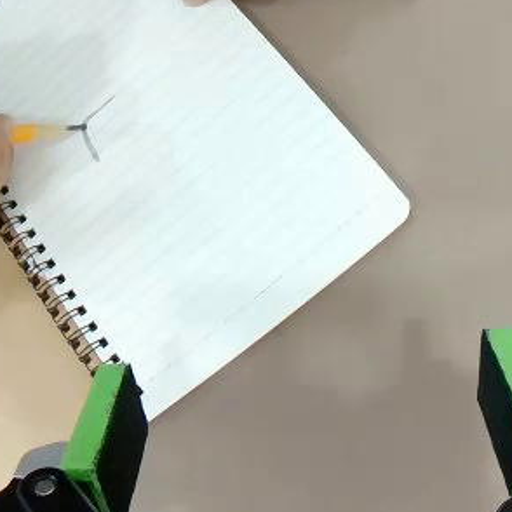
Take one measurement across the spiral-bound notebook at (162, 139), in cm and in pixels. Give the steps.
Physical size: about 14.4 cm
Endpoints: (21, 264), (270, 45)
Size in the image = sqrt((270 - 21)^2 + (264 - 45)^2) = 332 px
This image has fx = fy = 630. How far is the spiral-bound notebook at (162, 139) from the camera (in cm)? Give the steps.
Depth = focal length * physical size / size in the image = 630 * 14.4 / 332 = 27.3 cm
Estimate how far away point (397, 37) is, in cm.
24.7
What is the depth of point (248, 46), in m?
0.259
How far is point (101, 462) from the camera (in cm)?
10.5
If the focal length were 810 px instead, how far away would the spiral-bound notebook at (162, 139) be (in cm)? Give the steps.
Depth = focal length * physical size / size in the image = 810 * 14.4 / 332 = 35.1 cm
